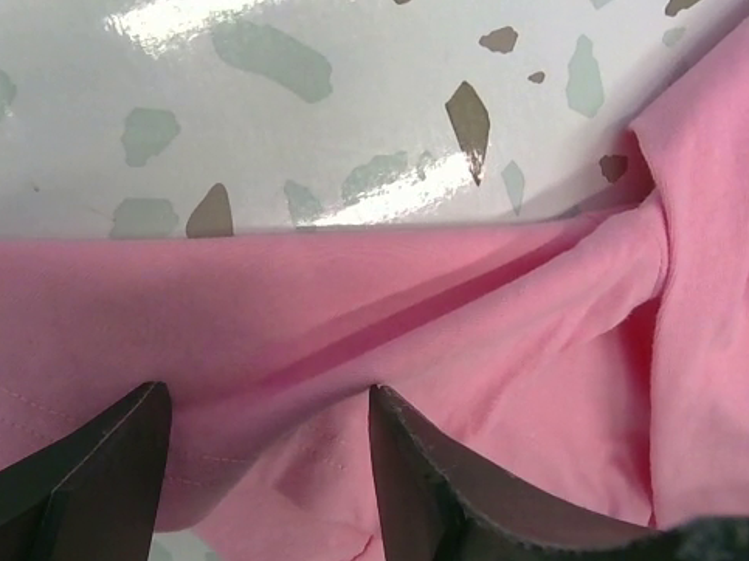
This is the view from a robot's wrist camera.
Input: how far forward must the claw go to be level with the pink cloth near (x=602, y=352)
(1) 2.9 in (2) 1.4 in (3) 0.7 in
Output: 2
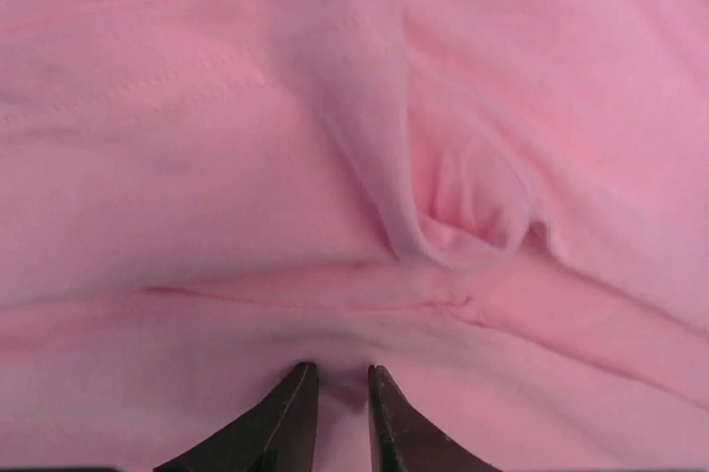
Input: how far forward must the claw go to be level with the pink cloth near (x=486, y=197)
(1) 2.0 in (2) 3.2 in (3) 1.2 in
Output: 3
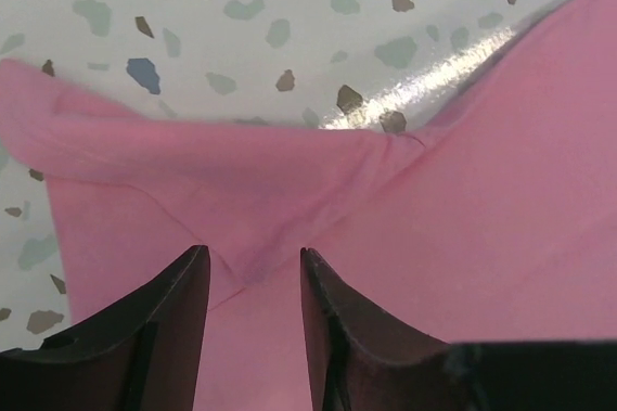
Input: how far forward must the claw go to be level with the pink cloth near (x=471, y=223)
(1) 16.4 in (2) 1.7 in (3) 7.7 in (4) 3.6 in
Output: 2
